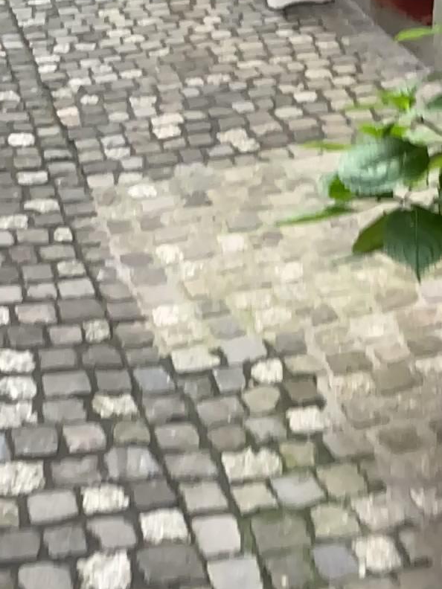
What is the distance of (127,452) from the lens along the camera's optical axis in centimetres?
243

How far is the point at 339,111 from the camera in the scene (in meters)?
4.01

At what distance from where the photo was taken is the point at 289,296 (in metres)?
2.98

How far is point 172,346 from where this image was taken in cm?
278

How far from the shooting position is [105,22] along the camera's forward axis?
4.91m

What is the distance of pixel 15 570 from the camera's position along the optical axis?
2106 mm

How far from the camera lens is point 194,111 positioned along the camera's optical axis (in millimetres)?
4022

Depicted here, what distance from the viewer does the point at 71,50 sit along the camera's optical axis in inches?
180

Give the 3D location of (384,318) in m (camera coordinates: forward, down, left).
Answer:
(2.89, 0.06, -0.39)

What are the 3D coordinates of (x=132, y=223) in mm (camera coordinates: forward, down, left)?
(3328, -198, 246)

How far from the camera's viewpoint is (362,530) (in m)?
2.22

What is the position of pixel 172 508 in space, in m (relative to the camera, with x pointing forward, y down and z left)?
(2.28, 0.40, 0.09)
